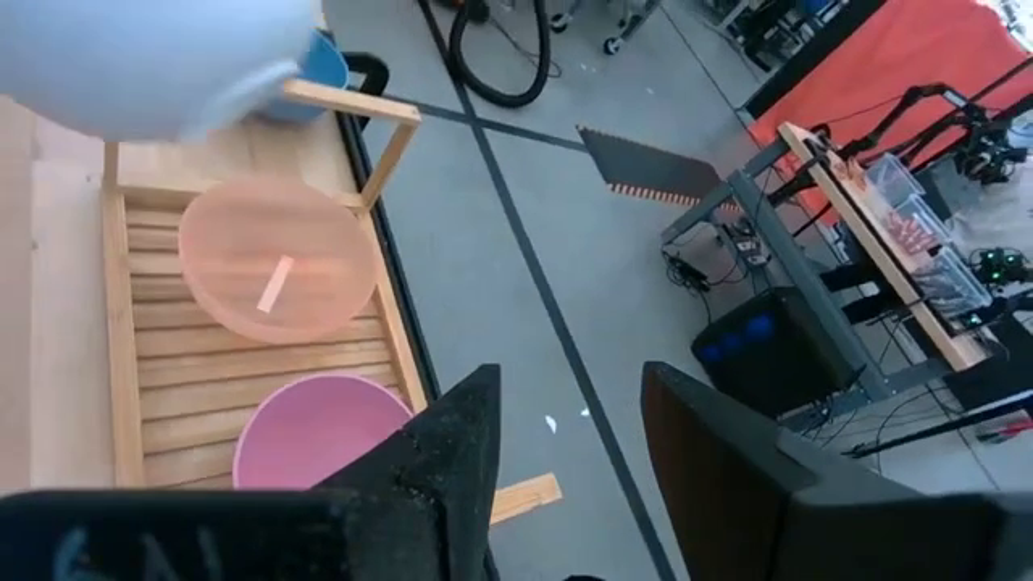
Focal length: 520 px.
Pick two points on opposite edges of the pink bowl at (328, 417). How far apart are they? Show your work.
Actual size ≈ 12.7 cm
Edges: (232, 477), (379, 385)
Apparent size = √((379 − 232)² + (477 − 385)²) = 173 px
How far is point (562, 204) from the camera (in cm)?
244.3
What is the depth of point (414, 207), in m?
1.893
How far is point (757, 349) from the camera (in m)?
2.184
